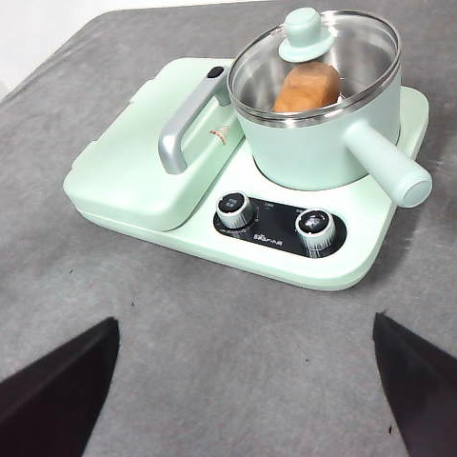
<question>Estimate the sideways and vertical offset of the lid seen at <355, 42> from the gripper's line of sight.
A. left: 10.2 cm and up: 8.7 cm B. right: 10.2 cm and up: 8.7 cm C. right: 10.2 cm and down: 8.7 cm D. left: 10.2 cm and down: 8.7 cm</question>
<answer>B</answer>
<question>Forward gap along the gripper's pointing direction between gripper tips and the orange-brown potato seen at <310, 88>?
A. 89.6 cm B. 29.2 cm C. 51.2 cm D. 16.7 cm</question>
<answer>B</answer>
<question>Would the hand remain short of the small mint-green knob seen at <308, 40> following a 20 cm forward move along its axis?
A. No B. Yes</question>
<answer>B</answer>
<question>What's the left-right separation from the fingertips to the small mint-green knob seen at <308, 40>?
A. left: 5.2 cm B. right: 5.2 cm</question>
<answer>B</answer>
<question>In the picture from the camera on the wrist, what's the up/down difference between the orange-brown potato seen at <310, 88> and the gripper's direction line?
A. down: 4.9 cm B. up: 4.9 cm</question>
<answer>B</answer>
<question>How much reach is still needed along the approach axis to get level with the lid seen at <355, 42>?
A. 33.1 cm B. 125.7 cm C. 64.5 cm</question>
<answer>A</answer>
<question>up or down in the picture so the gripper points at the small mint-green knob seen at <308, 40>
A. down B. up</question>
<answer>B</answer>
